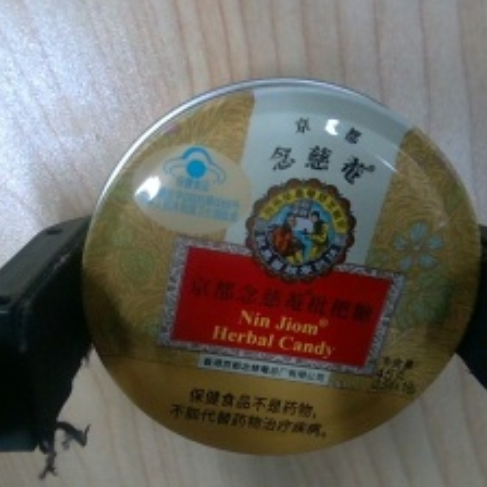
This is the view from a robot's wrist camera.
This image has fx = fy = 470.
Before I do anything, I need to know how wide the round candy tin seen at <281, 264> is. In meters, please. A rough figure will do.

0.06 meters

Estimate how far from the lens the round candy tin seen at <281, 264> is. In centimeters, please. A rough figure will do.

7 centimeters

